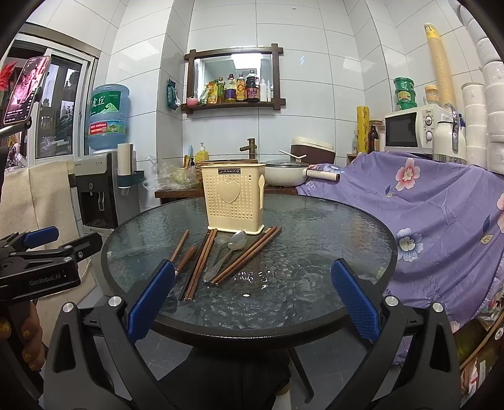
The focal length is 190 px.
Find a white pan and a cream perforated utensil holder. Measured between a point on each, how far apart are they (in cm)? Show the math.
White pan: at (279, 172), depth ≈ 98.3 cm
Cream perforated utensil holder: at (233, 187), depth ≈ 42.0 cm
Difference across the image ≈ 21.8 cm
Depth difference = 98.3 − 42.0 = 56.3 cm
Straight-line distance = √(difference across the image² + depth difference²) = √(21.8² + 56.3²) = 60.4 cm
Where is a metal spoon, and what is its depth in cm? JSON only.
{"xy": [238, 239], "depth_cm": 37.4}
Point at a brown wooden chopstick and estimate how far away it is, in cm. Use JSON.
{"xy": [273, 231], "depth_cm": 44.4}
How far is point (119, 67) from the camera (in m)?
0.866
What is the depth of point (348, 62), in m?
1.149
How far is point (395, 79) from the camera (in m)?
0.746
